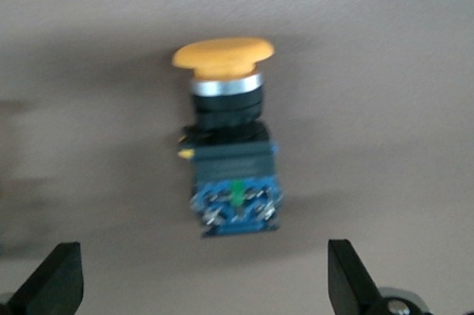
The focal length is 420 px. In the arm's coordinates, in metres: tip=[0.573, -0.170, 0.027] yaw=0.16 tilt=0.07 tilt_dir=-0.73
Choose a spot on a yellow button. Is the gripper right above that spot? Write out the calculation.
Yellow button: pixel (231, 57)
Spot straight below the gripper: (205, 229)
Offset right in the picture ≈ 0.013 m
Offset up in the picture ≈ 0.073 m
Picture right, in the arm's axes = (cos(yaw), sin(yaw)) = (cos(0.16), sin(0.16)) = (0.987, 0.159)
Picture up, in the arm's axes = (-sin(yaw), cos(yaw)) = (-0.159, 0.987)
Move = offset right × picture right + offset up × picture up = 0.013 × (0.987, 0.159) + 0.073 × (-0.159, 0.987) = (0.001, 0.074) m
New position = tip + move = (0.573, -0.170) + (0.001, 0.074) = (0.574, -0.096) m
Length of the move = √(0.001² + 0.074²) = 0.074 m
Lined up (within 0.02 m)? 0.074 ≥ 0.02, so no
